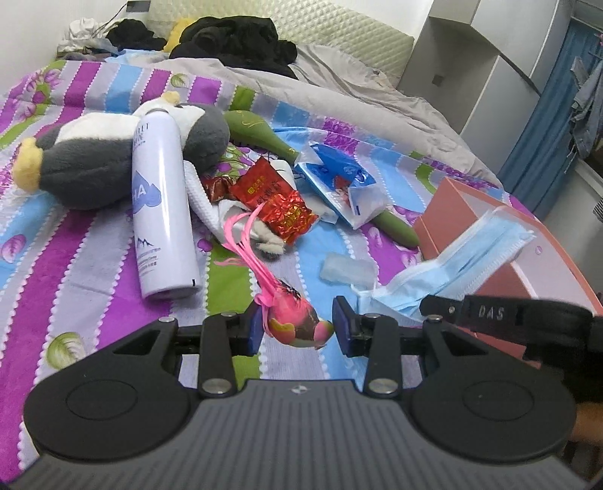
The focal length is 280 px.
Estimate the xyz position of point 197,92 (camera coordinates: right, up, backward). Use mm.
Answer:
(-226, 318, -531)

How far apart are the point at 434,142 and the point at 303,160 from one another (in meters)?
0.651

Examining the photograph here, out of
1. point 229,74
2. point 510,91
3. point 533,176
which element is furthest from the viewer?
point 533,176

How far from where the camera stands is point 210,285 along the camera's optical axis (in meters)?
0.280

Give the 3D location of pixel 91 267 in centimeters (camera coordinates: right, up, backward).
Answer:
(-22.0, -3.1, -23.5)

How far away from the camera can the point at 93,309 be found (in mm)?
203

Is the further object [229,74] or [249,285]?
[229,74]

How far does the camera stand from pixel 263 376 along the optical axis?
22.1 centimetres

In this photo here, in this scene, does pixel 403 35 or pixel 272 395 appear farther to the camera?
pixel 403 35

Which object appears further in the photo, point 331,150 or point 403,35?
point 403,35

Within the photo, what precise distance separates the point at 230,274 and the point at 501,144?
99.74 inches

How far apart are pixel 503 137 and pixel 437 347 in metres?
2.566

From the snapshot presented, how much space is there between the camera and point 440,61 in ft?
5.739

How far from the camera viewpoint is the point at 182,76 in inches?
20.55

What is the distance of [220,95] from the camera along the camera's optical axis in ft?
1.812

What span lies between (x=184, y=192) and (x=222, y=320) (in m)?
0.213

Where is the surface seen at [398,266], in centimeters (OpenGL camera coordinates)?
(14.3, -4.2, -39.7)

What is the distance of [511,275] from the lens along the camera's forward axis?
0.248 metres

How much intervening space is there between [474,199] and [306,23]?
5.616 ft

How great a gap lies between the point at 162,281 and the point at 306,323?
0.150 meters

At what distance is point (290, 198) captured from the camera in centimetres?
34.7

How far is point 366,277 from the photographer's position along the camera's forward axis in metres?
0.350

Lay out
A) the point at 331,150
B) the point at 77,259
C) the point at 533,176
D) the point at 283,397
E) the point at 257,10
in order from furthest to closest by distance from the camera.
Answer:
the point at 533,176
the point at 257,10
the point at 331,150
the point at 77,259
the point at 283,397
